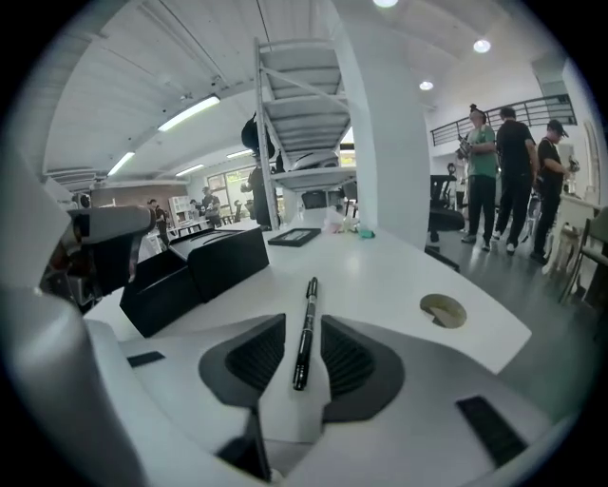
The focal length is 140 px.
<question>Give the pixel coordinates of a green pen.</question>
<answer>This image doesn't seem to have a green pen in it.</answer>
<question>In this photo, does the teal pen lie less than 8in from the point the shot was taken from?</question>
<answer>The camera can't see the teal pen from here.</answer>
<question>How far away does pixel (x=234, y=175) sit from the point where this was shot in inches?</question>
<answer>167.7in</answer>
